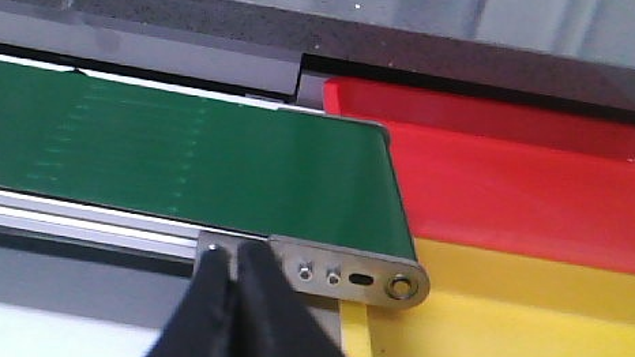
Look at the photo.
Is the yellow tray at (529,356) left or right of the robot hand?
right
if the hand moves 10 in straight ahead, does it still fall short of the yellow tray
no
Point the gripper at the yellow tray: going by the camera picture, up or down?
down
